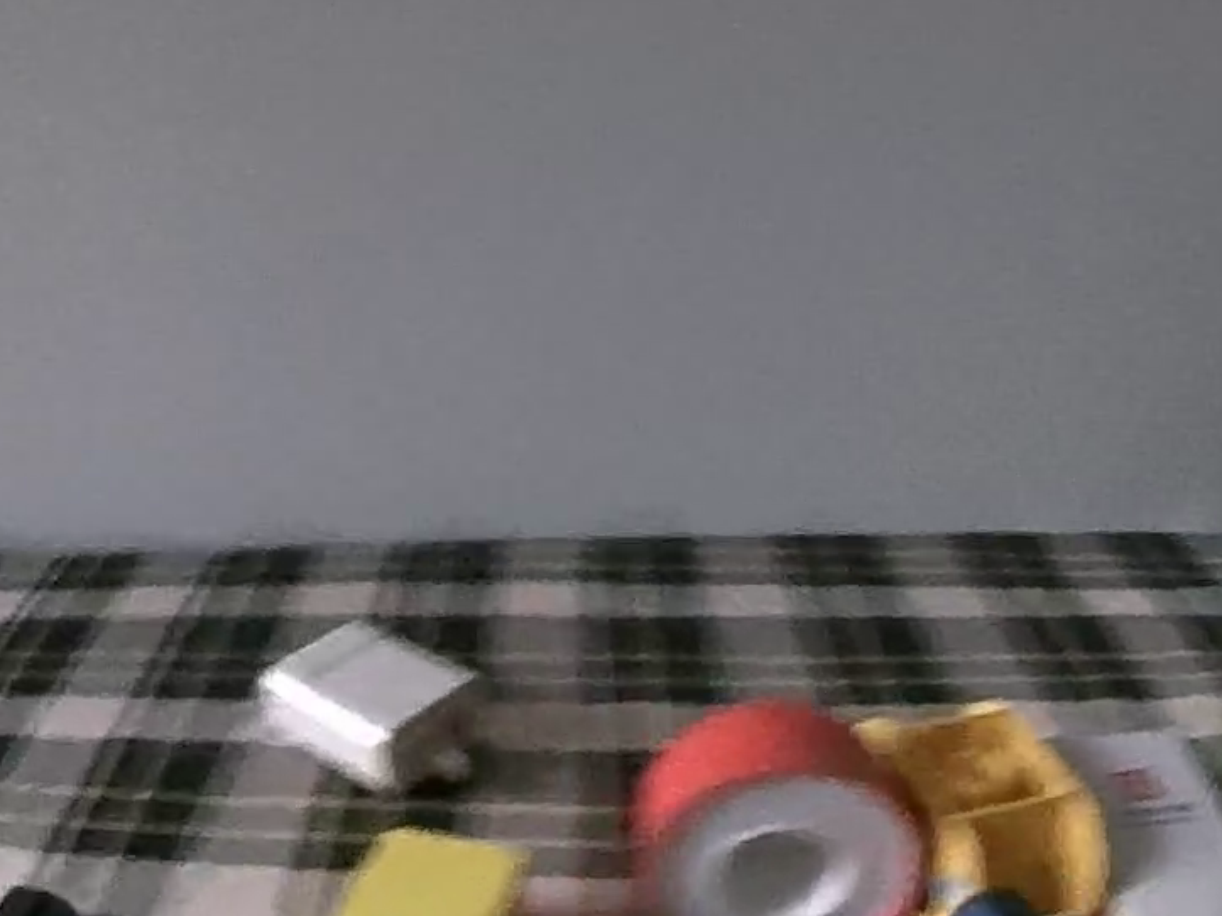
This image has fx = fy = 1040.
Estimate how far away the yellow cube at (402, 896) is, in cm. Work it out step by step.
Actual size ≈ 3.7 cm
Opposite edges: (337, 909), (525, 874)
Apparent size = √((525 - 337)² + (909 - 874)²) = 191 px
Depth = focal length × actual size / apparent size = 1040 × 3.7 / 191 = 20.1 cm
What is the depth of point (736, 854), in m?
0.19
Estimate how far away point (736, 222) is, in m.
0.33
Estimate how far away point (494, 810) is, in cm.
25.6
